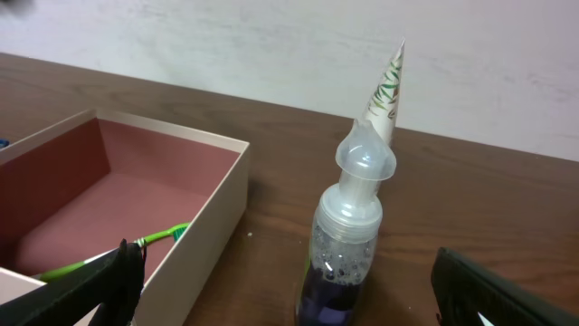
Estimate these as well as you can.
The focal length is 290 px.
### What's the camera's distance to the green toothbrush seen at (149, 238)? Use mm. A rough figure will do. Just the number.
296

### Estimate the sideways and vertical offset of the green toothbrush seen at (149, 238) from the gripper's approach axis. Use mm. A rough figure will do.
left by 140, then down by 123

